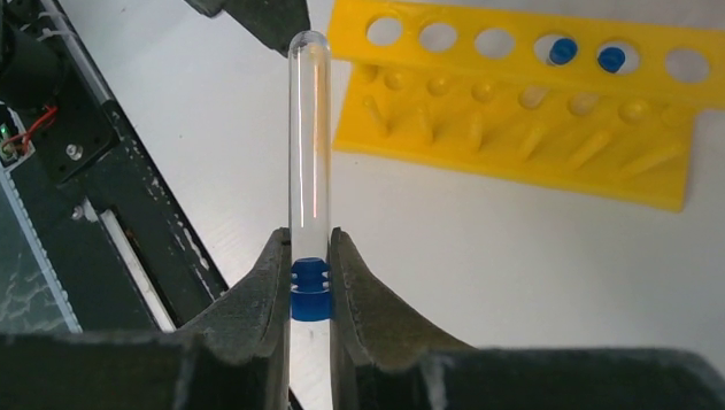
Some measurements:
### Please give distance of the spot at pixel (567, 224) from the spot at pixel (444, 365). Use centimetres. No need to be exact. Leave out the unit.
34

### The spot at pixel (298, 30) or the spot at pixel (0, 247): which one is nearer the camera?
spot at pixel (298, 30)

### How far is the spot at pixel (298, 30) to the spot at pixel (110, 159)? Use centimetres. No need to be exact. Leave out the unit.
32

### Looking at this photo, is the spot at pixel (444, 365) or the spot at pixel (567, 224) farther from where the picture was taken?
spot at pixel (567, 224)

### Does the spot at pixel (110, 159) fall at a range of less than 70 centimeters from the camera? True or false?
True

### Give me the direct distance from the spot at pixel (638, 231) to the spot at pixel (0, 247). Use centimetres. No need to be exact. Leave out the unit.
50

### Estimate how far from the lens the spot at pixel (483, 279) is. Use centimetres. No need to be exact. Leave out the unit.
35

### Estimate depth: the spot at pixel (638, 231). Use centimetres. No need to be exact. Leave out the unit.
34

